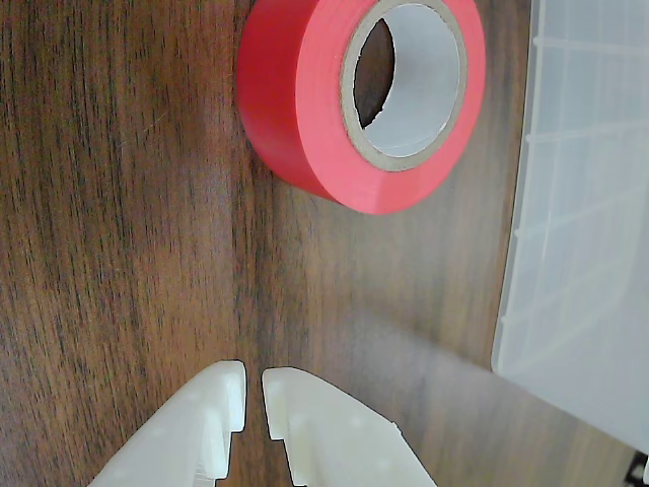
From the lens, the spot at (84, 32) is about 104 millimeters away.
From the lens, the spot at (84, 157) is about 114 millimeters away.
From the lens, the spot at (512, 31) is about 197 millimeters away.
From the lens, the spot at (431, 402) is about 235 millimeters away.
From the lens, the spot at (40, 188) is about 109 millimeters away.
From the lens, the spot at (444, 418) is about 249 millimeters away.
